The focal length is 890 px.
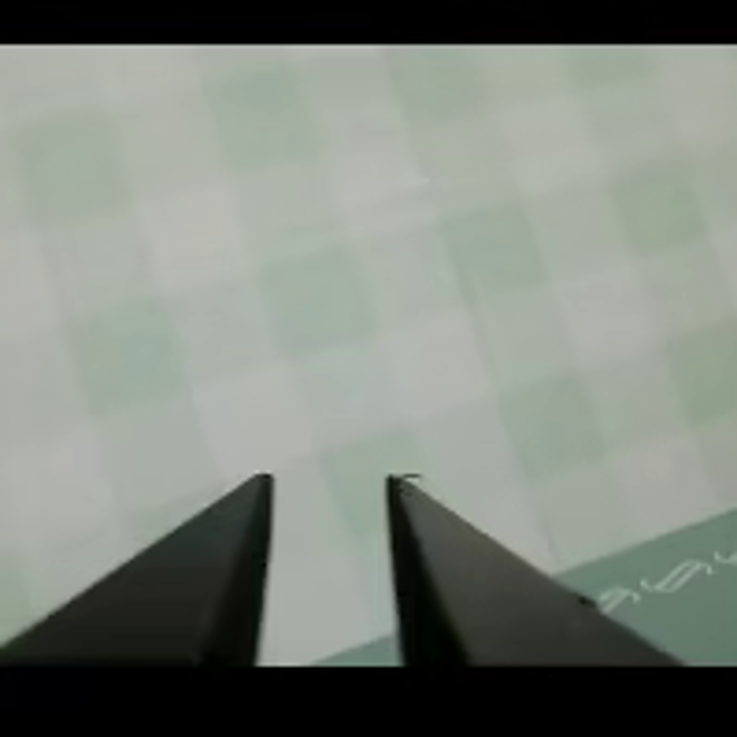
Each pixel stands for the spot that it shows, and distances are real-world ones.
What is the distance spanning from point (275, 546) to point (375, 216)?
0.14 metres

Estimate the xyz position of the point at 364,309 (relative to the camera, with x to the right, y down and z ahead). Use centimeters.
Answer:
(-0.1, -2.4, 35.5)

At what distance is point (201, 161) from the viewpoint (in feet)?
1.14

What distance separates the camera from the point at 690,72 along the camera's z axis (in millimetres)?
398

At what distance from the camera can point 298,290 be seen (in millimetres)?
350

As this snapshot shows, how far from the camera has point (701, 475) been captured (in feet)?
1.24

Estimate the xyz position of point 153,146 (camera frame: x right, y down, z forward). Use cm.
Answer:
(-8.4, -8.7, 34.4)

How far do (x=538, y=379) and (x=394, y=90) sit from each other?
13.3cm

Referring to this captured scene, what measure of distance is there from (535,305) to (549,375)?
3.0 centimetres

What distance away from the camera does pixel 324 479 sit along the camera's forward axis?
13.60 inches

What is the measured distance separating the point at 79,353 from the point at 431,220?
14.9 centimetres

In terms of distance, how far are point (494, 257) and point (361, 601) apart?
14.9cm

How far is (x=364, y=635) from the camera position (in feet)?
1.13

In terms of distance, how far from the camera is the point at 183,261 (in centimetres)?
34.2

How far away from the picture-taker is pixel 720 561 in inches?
14.83

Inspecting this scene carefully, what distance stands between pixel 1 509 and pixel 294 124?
0.19m

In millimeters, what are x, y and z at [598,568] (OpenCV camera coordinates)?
(94, 82, 365)

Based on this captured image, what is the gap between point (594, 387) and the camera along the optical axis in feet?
1.22
